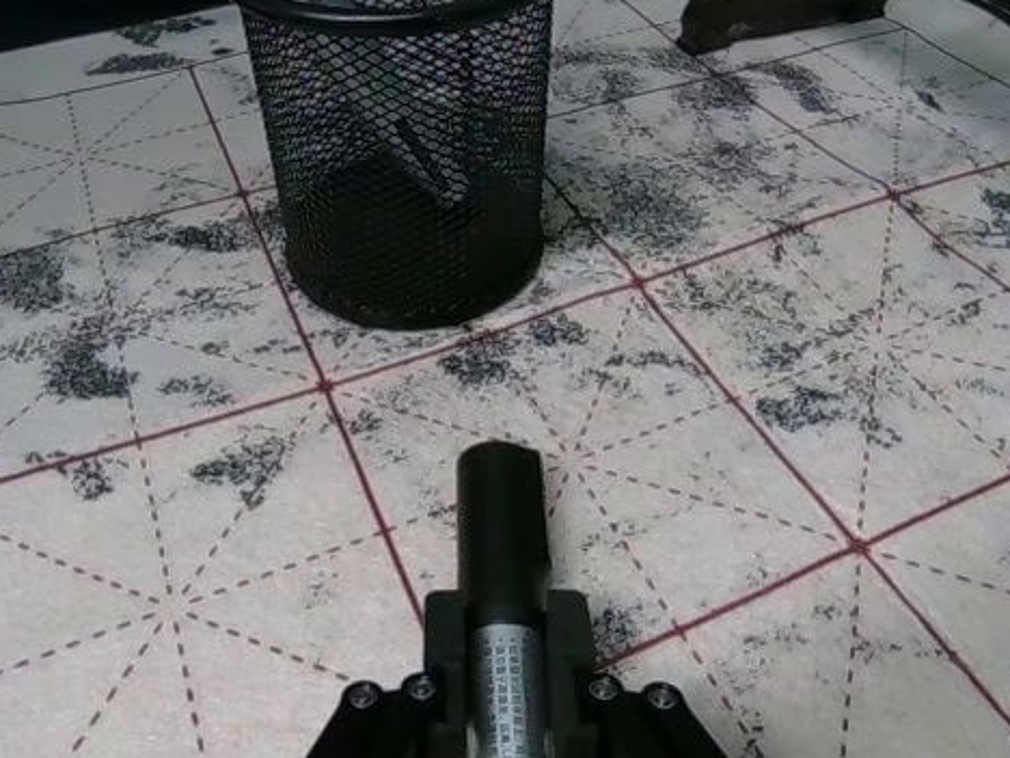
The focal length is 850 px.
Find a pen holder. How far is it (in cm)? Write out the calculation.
Pixel: (411, 152)
Edge pixels: (262, 105), (544, 105)
Apparent size = 544 − 262 = 282 px
Physical size ≈ 7.5 cm
Distance from the camera = focal length × physical size ÷ apparent size = 850 × 7.5 ÷ 282 = 22.6 cm
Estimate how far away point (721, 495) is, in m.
0.212
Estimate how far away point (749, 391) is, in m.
0.235
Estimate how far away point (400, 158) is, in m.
0.216
